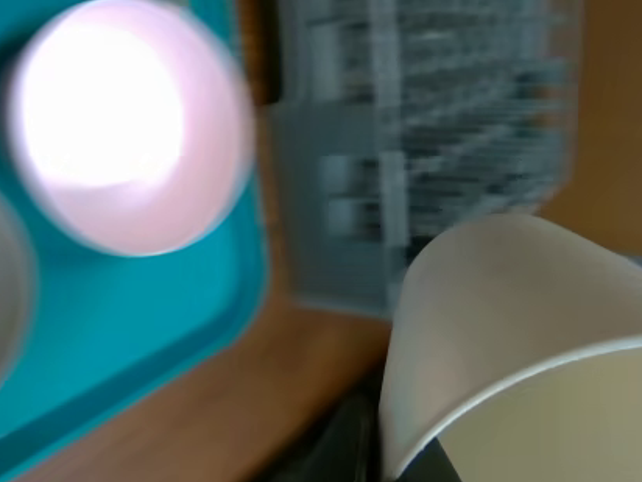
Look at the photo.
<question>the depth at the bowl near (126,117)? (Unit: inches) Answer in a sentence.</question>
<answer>In camera coordinates, the bowl near (126,117) has a depth of 10.5in.</answer>
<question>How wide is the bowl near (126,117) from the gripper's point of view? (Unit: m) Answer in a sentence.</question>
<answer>A gripper closing on the bowl near (126,117) needs an opening of about 0.118m.</answer>
